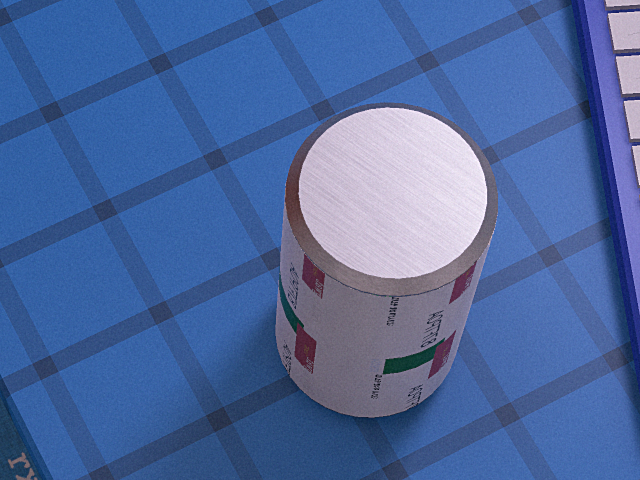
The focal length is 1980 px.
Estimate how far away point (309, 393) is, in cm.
69.8
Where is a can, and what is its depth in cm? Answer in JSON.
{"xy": [381, 256], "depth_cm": 59.7}
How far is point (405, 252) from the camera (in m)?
0.598
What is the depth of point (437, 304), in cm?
61.2
